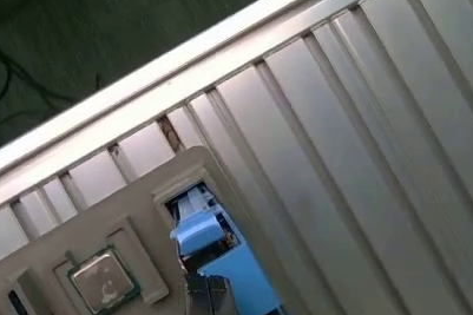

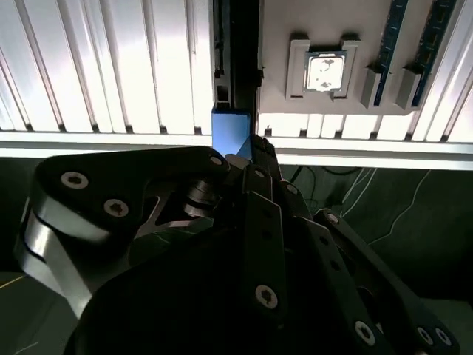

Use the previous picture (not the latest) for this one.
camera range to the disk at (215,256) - 0.17 m
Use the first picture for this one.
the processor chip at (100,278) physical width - 0.03 m
